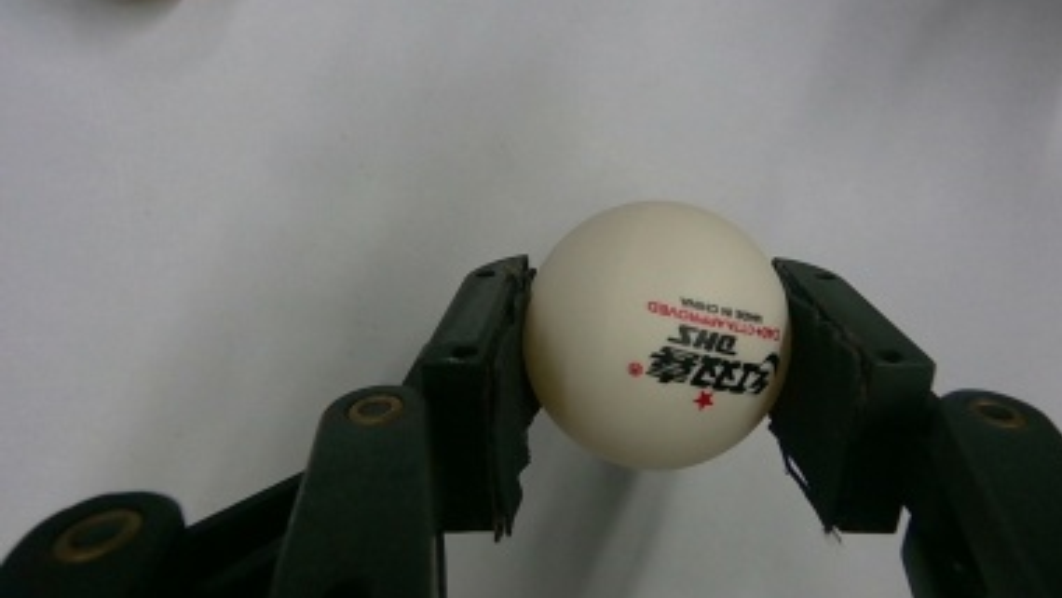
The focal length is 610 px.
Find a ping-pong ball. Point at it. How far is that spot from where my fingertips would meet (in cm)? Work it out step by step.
Where the fingertips would meet: pixel (644, 328), depth ≈ 11.4 cm
Ping-pong ball: pixel (655, 333), depth ≈ 6.6 cm
Forward = object depth − fingertip depth = 6.6 − 11.4 = -4.8 cm
Right of the fingertips ≈ -0.3 cm
Down from the fingertips ≈ -0.3 cm
Total distance = √(forward² + right² + down²) = √((-4.8)² + (-0.3)² + (-0.3)²) = 4.8 cm
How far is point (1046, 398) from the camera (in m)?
0.153
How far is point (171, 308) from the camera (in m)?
0.142
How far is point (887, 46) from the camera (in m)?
0.170
